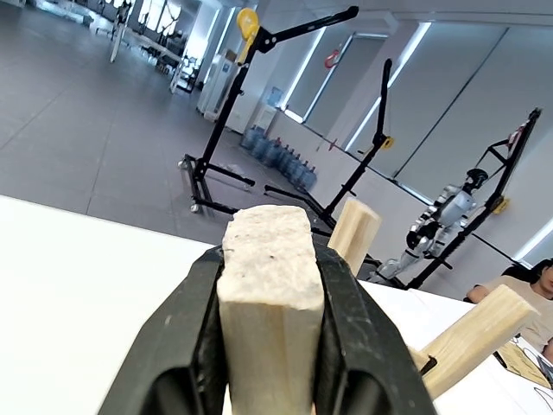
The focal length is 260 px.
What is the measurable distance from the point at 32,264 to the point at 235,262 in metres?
0.333

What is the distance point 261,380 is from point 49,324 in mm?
280

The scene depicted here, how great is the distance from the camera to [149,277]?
0.352m

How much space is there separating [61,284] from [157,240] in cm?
14.6

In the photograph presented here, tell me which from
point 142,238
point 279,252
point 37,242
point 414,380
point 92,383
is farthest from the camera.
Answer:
point 142,238

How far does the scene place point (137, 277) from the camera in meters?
0.342

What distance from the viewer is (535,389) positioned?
2.196ft

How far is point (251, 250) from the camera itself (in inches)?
2.88

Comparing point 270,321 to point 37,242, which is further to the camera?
point 37,242

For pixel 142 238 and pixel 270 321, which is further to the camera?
pixel 142 238

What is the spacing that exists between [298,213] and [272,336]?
44 mm

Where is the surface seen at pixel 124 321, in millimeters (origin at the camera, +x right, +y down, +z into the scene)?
(-165, 103, 286)

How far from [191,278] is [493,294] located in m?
0.271

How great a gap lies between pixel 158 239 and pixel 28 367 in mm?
231

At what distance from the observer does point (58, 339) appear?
23.9 cm

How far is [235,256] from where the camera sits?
7.1 centimetres

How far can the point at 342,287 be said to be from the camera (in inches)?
2.53

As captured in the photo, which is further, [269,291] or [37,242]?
[37,242]

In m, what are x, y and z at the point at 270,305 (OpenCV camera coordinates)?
(-0.001, 0.018, 0.059)

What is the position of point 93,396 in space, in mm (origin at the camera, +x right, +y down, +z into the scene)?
(-153, 143, 218)

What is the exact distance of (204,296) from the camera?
0.063 meters

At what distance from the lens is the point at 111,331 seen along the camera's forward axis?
0.884 ft

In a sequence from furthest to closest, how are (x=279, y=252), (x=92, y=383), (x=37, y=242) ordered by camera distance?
1. (x=37, y=242)
2. (x=92, y=383)
3. (x=279, y=252)
